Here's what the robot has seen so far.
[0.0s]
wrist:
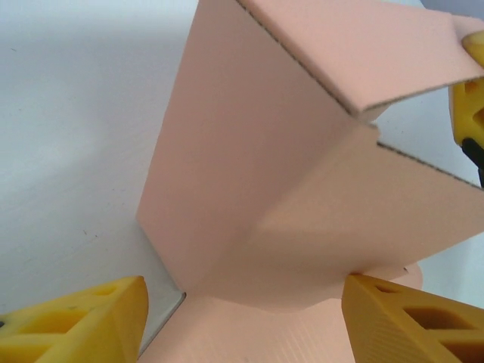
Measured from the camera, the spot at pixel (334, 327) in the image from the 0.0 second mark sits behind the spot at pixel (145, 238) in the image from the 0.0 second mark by 3.5cm.
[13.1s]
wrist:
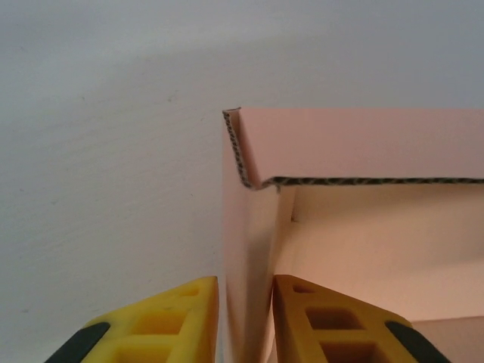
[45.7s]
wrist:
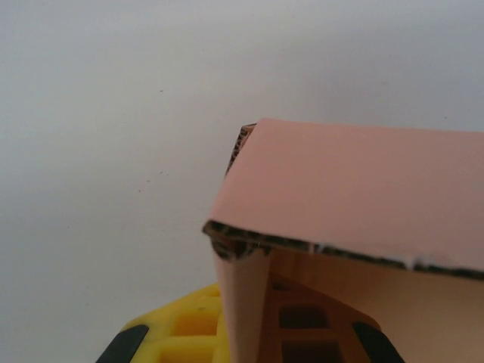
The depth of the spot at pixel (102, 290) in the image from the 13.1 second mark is 11.3cm.
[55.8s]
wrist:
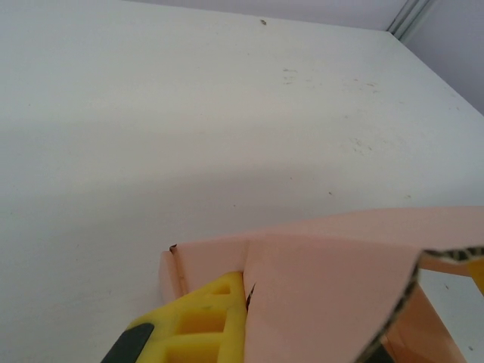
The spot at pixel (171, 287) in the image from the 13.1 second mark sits 12.0cm from the camera.
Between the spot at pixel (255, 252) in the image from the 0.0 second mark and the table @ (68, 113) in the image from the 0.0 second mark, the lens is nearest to the spot at pixel (255, 252) in the image from the 0.0 second mark.
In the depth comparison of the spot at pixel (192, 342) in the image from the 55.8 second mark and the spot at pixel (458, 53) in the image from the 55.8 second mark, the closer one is the spot at pixel (192, 342) in the image from the 55.8 second mark.
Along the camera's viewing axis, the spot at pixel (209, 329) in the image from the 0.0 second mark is 13.1cm out.
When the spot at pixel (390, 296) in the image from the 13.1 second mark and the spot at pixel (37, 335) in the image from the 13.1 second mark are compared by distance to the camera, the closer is the spot at pixel (37, 335) in the image from the 13.1 second mark.
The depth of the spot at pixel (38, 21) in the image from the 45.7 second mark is 25.2cm.
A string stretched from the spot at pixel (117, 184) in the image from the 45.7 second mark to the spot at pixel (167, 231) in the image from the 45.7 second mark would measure 5.0cm.
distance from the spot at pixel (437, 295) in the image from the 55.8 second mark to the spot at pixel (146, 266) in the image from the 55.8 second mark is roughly 23.5cm
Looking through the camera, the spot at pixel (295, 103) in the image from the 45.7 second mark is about 20.6cm away.
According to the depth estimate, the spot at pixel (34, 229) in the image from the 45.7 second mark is 19.5cm from the camera.
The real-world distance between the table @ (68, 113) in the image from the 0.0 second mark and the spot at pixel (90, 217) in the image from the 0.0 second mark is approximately 4.8cm.
